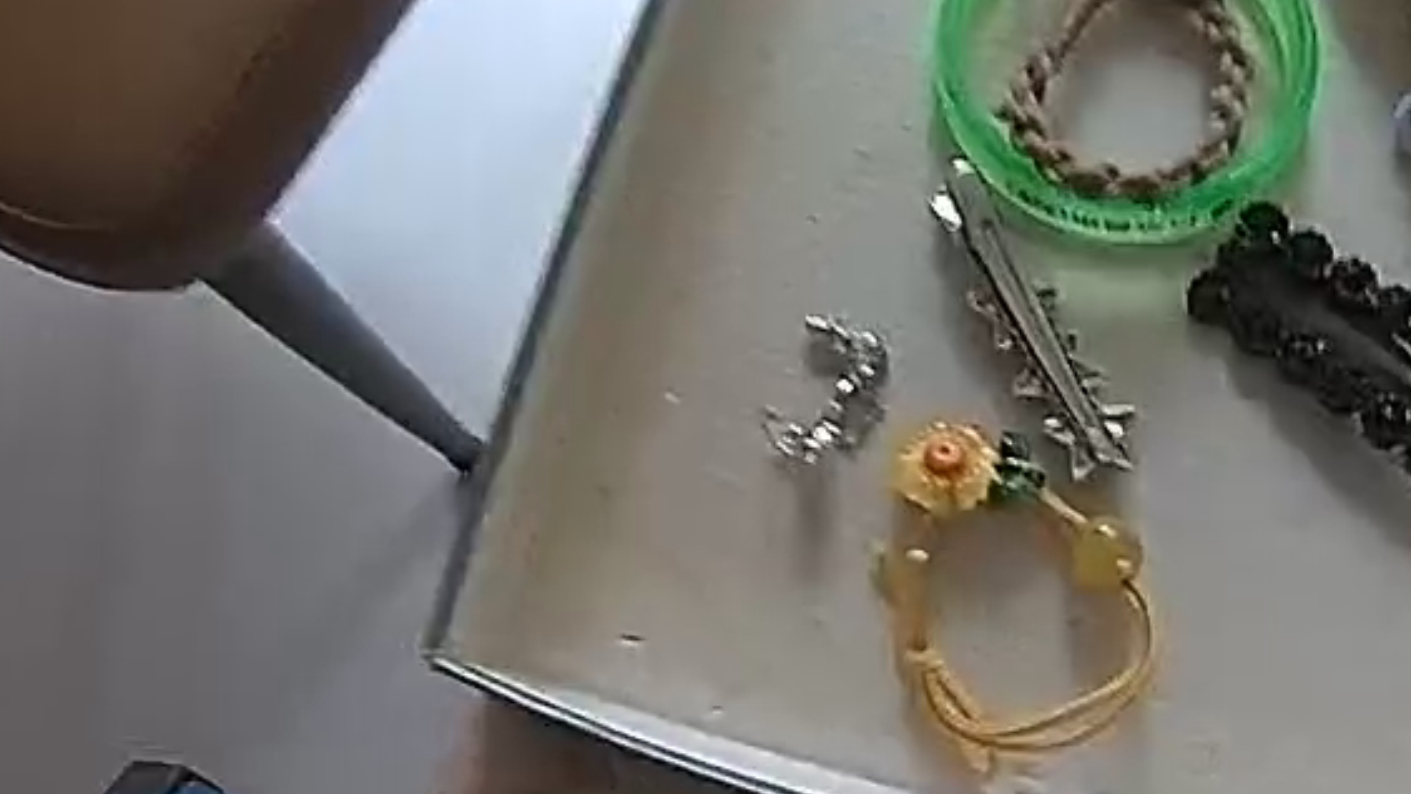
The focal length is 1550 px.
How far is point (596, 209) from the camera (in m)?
0.275
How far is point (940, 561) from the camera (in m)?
0.282
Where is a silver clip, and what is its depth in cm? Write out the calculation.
Position in the image: (1040, 355)
Edges: (936, 190), (1117, 468)
Apparent size = √((1117 - 936)² + (468 - 190)²) = 332 px
Real size ≈ 6.3 cm
Distance = focal length × real size / apparent size = 1550 × 6.3 / 332 = 29.4 cm
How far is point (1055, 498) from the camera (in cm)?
28.0
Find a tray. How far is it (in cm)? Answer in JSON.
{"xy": [1362, 729], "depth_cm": 27.1}
